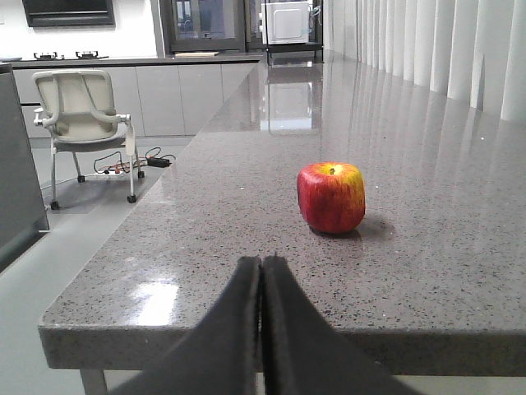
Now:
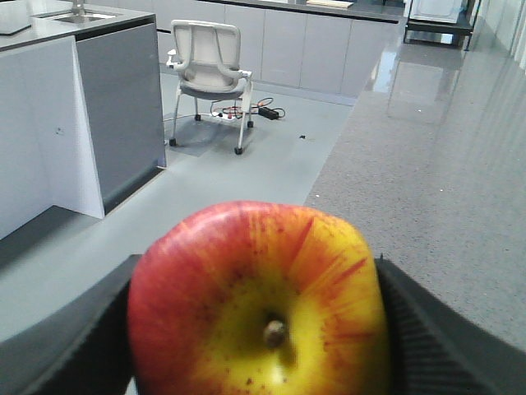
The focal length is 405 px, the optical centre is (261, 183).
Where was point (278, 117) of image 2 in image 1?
[169, 164]
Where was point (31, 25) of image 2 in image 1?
out of view
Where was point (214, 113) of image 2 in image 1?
[100, 171]
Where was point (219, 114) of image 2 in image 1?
[105, 171]
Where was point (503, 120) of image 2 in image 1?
[363, 87]
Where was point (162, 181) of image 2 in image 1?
[46, 244]
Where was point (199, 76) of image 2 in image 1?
[73, 129]
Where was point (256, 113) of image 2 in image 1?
[146, 164]
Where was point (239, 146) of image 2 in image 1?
[132, 193]
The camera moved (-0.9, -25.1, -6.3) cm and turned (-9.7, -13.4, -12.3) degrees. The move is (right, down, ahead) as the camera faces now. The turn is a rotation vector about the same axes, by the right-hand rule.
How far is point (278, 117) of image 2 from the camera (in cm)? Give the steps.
In image 1: (169, 164)
Lens distortion: small
With the camera's turn undone = (169, 164) rotated by (9.7, 13.4, 12.3) degrees = (277, 86)
Disparity in y = 86 - 117 = -31 px
Pixels from centre = 86 - 183 = -97 px
Depth = (focal length * move down - pixels from centre * move ahead) / disparity = (405 * (-25.1) - (-97) * (-6.3)) / (-31) = (-10165.5 - 611.1) / (-31) = -10776.6 / (-31) = 347.6 cm
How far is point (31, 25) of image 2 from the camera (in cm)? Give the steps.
In image 1: out of view, so can't triangulate
Depth by eye ~ 170.6 cm
